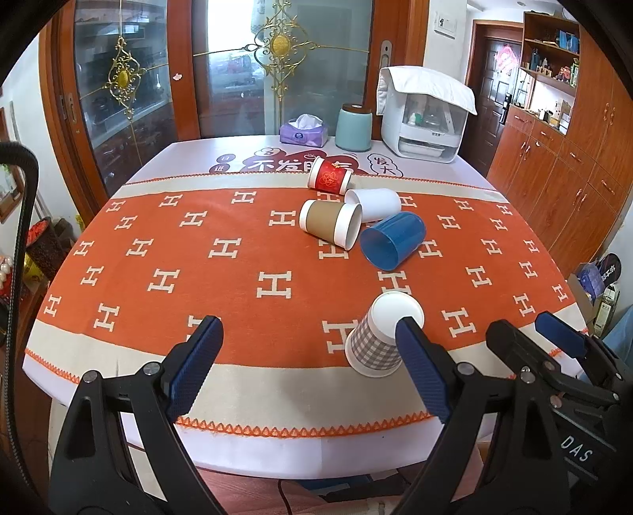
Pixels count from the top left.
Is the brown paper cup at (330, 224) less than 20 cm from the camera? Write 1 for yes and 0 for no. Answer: 0
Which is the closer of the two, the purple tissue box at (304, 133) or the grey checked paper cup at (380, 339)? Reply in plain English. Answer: The closer one is the grey checked paper cup.
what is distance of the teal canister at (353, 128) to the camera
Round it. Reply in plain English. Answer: About 65 cm from the camera.
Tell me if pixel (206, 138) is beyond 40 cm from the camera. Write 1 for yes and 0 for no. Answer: 1
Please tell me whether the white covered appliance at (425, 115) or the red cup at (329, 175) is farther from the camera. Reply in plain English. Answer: The white covered appliance is further away.
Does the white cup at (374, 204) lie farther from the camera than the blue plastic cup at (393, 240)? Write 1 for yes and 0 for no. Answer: 1
